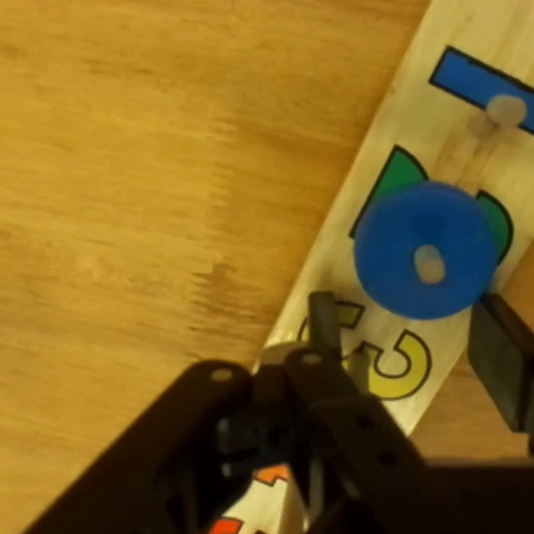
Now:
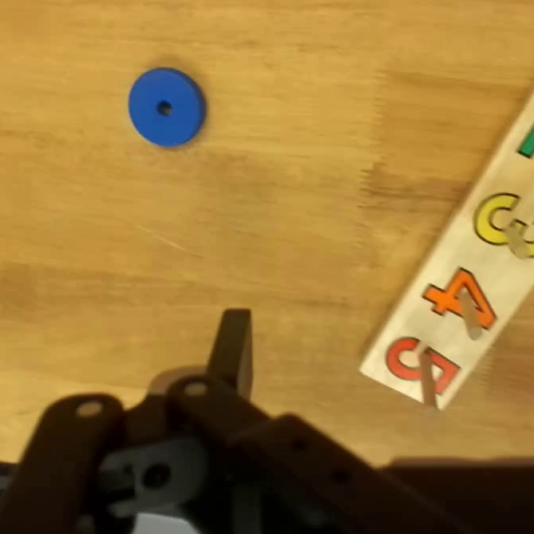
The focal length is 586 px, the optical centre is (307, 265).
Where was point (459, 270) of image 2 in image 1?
hidden
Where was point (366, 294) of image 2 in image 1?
hidden
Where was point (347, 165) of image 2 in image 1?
[171, 263]
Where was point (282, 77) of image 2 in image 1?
[64, 113]
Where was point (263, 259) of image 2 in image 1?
[41, 390]
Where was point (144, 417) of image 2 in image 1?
on the gripper
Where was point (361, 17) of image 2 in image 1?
[193, 26]
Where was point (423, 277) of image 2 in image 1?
hidden
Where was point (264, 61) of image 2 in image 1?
[33, 83]
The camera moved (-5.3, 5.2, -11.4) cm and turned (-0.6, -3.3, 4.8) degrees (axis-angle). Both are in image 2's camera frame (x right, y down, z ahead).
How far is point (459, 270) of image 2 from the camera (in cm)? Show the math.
Same point in image 1: hidden, so can't triangulate
Depth ~ 30.8 cm
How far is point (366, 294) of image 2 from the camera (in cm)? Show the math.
Same point in image 1: hidden, so can't triangulate
Depth ~ 32.5 cm
